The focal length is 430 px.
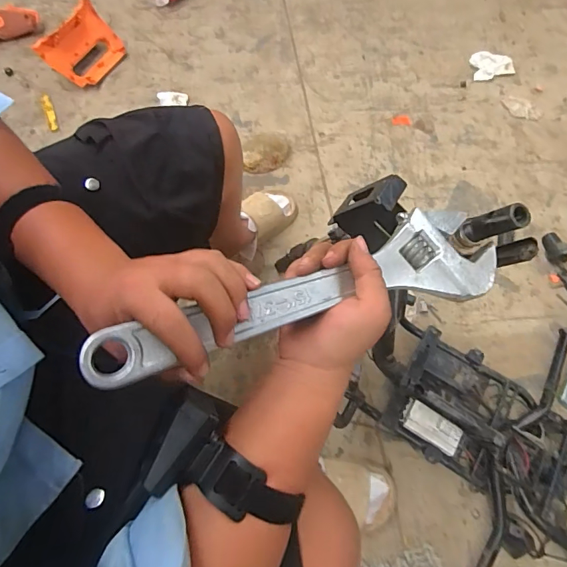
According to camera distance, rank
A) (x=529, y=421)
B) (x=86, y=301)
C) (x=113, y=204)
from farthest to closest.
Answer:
(x=529, y=421)
(x=113, y=204)
(x=86, y=301)

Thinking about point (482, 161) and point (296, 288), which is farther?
point (482, 161)

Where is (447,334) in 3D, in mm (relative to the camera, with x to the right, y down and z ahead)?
(363, 104, 982)

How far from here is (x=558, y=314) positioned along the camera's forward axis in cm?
101.6

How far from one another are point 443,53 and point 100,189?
1.250 metres

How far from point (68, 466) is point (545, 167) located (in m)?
1.277

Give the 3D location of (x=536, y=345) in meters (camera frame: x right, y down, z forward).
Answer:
(0.569, 0.131, 1.000)

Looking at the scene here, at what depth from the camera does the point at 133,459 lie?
427 millimetres

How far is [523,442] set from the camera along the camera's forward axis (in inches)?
34.46

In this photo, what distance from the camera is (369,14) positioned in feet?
4.450

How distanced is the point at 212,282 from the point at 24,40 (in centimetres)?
144.2

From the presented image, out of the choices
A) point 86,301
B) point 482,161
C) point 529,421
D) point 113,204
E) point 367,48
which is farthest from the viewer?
point 367,48

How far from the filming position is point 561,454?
33.20 inches

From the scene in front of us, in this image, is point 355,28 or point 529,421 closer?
point 529,421

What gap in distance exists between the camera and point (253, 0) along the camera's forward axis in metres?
1.354

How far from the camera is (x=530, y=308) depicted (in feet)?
3.335

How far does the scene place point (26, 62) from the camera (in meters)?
1.239

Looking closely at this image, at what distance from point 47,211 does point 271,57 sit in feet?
3.674

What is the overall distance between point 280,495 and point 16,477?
22.6 centimetres

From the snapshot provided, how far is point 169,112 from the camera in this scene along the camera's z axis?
538mm

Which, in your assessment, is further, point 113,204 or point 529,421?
point 529,421

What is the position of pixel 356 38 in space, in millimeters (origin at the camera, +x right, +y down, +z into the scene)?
(243, -818, 1335)

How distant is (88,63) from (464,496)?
144.7 centimetres
